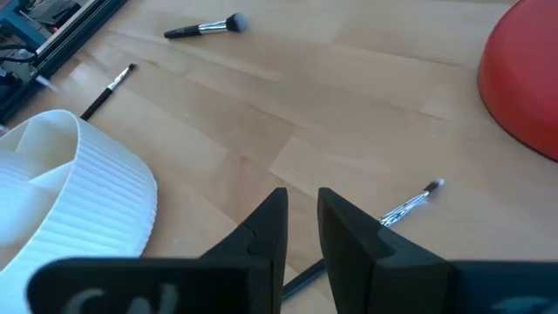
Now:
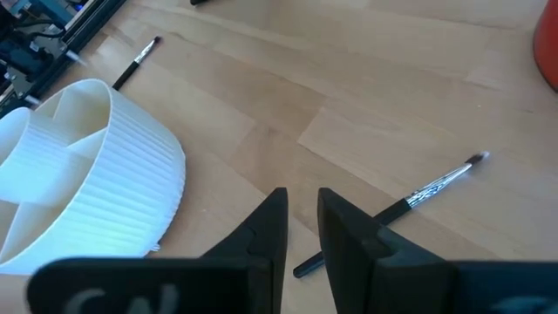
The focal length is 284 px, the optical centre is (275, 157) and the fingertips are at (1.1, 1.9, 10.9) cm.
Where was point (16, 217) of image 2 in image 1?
out of view
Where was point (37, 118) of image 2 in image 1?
out of view
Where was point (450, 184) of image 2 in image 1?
[410, 211]
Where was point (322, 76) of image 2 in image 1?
[292, 106]
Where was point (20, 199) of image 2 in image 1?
out of view
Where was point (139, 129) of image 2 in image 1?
[108, 159]
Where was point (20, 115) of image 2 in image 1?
out of view
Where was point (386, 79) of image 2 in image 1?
[350, 110]
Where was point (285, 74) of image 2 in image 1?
[258, 104]
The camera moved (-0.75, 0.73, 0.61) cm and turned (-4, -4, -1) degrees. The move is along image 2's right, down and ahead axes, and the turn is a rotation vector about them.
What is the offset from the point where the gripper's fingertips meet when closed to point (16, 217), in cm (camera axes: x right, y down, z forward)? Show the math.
Same point in image 1: out of view, so can't triangulate
Depth ≈ 19.2 cm
Right of the camera ≈ -17.7 cm
Down from the camera ≈ 4.1 cm
From the fingertips = (right, down, depth) - fingertips = (-17.7, 4.1, 19.2) - (1.1, 1.9, 10.9) = (-18.8, 2.2, 8.3) cm
Between the fingers? no
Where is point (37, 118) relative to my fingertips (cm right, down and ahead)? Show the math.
Same point in image 1: out of view, so can't triangulate
Depth ≈ 19.2 cm
Right of the camera = (x - centre x) * depth / focal length = (37 - 275) * 19.2 / 284 = -16.1 cm
Down from the camera = (y - centre y) * depth / focal length = (118 - 157) * 19.2 / 284 = -2.6 cm
From the fingertips = (right, down, depth) - fingertips = (-16.1, -2.6, 19.2) - (1.1, 1.9, 10.9) = (-17.2, -4.5, 8.3) cm
Between the fingers? no
